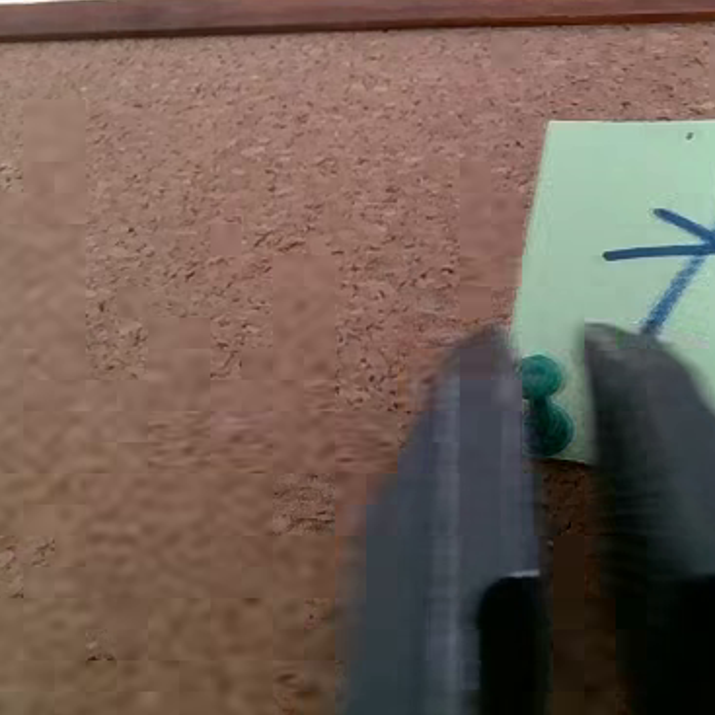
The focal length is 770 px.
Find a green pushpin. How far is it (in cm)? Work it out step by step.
Pixel: (542, 406)
Opposite edges: (538, 356), (555, 456)
Apparent span = √((555 − 538)² + (456 − 356)²) = 101 px
Physical span ≈ 1.4 cm
Distance = focal length × physical span ÷ apparent span = 770 × 1.4 ÷ 101 = 10.7 cm
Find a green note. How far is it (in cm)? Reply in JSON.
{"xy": [714, 299], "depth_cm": 11.8}
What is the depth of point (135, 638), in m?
0.096
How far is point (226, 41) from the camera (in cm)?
19.4
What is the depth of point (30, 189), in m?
0.164
